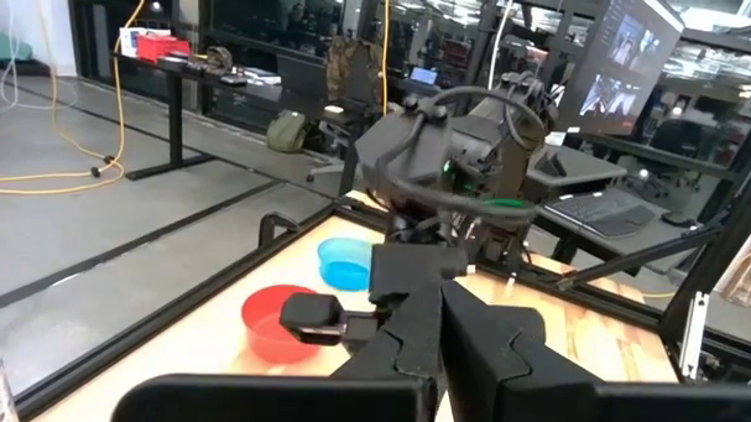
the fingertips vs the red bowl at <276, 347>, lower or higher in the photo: higher
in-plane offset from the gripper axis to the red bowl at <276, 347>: left by 16 centimeters, down by 25 centimeters
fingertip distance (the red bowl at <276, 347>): 43 centimeters
